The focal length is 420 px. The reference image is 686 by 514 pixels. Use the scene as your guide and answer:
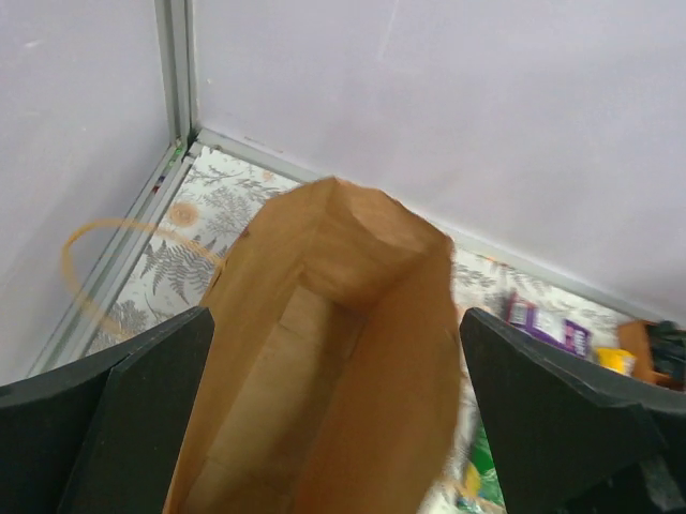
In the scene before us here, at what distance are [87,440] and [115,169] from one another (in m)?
0.488

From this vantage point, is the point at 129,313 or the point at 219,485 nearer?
the point at 219,485

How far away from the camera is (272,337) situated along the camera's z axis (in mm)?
539

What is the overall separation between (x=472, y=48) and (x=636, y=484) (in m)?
0.452

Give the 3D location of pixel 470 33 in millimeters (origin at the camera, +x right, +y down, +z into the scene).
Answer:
(125, -230, 414)

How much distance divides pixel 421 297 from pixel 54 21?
36.3 cm

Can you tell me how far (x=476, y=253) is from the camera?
0.698 meters

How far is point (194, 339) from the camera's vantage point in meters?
0.133

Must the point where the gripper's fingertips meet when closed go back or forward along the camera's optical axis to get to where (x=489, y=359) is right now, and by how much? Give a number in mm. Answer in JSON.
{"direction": "back", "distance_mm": 26}

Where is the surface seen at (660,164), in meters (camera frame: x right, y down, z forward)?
(0.375, -0.117, 0.489)

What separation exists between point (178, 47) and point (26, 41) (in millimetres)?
222

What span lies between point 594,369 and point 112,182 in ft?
1.765

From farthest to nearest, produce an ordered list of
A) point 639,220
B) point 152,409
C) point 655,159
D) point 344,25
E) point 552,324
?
point 552,324, point 639,220, point 655,159, point 344,25, point 152,409

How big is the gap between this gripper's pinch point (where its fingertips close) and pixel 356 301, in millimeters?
407

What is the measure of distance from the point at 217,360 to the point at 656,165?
537 millimetres

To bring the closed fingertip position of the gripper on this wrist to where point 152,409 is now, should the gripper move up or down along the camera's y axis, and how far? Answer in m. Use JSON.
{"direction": "down", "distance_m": 0.019}

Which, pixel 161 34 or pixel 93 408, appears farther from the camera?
pixel 161 34

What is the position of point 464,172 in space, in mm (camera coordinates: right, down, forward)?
(167, -127, 585)

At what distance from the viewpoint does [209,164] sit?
2.029ft

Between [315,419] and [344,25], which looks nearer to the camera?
[344,25]

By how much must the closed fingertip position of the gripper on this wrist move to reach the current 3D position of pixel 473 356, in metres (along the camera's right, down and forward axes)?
(0.046, 0.012, -0.011)

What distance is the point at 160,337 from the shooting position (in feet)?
0.361

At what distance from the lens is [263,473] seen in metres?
0.477

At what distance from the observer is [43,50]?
1.021 ft

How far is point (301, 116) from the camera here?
1.869 feet

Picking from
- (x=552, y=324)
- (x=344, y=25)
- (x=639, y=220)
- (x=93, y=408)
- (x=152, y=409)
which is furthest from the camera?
(x=552, y=324)

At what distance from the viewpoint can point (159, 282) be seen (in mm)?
530
